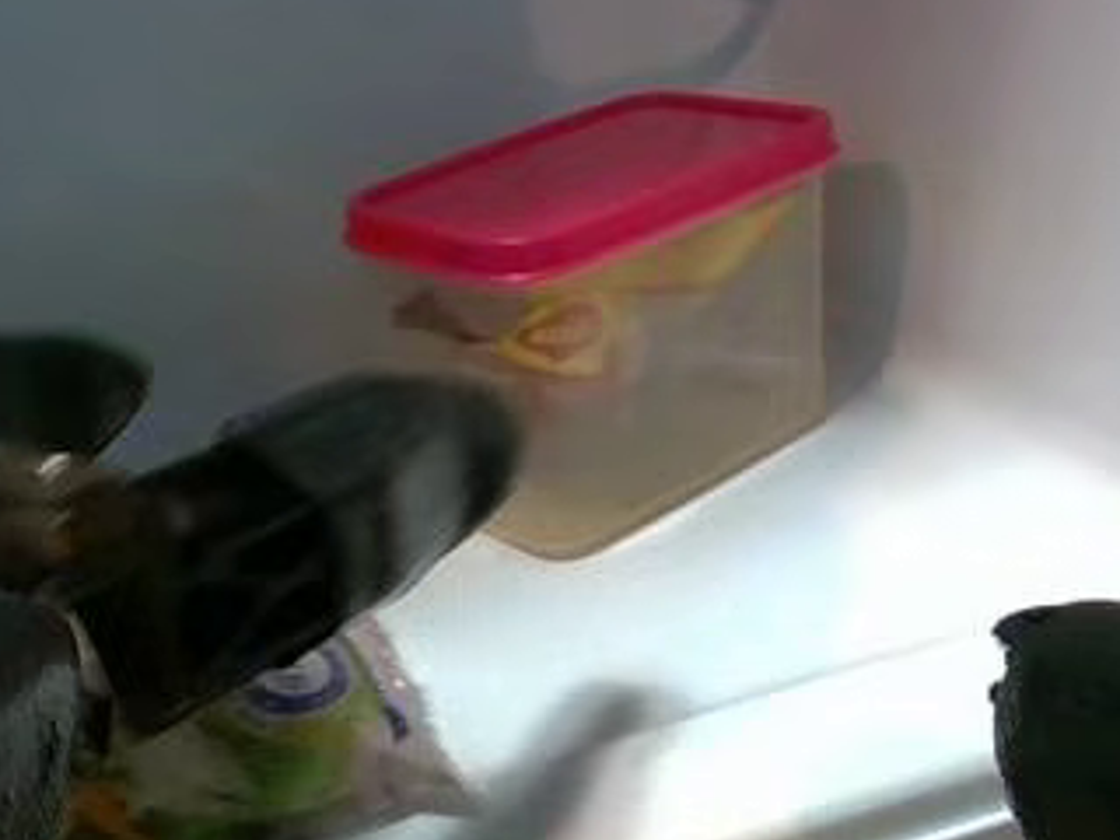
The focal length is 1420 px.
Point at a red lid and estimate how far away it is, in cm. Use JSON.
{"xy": [530, 208], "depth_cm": 29.1}
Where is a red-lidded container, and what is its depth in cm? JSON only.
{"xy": [617, 260], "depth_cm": 28.9}
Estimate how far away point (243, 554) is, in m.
0.160
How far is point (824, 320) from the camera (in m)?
0.332
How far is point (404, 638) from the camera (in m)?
0.270
